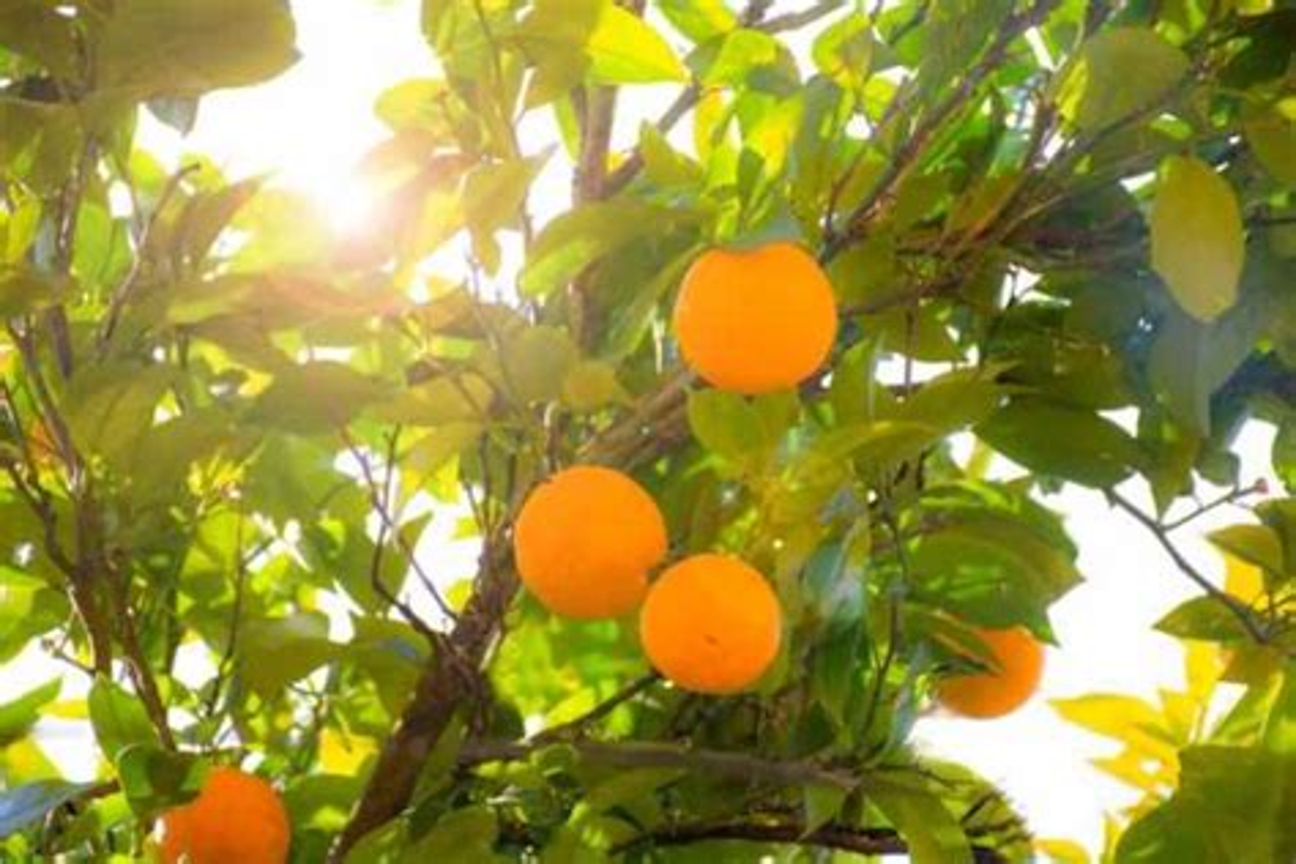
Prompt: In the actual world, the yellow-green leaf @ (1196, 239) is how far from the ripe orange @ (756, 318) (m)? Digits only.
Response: 0.2

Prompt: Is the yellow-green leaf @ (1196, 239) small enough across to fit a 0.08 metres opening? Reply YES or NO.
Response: YES

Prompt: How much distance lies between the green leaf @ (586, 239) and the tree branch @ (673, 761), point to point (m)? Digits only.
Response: 0.3

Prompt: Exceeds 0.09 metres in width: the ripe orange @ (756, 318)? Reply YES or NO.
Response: NO

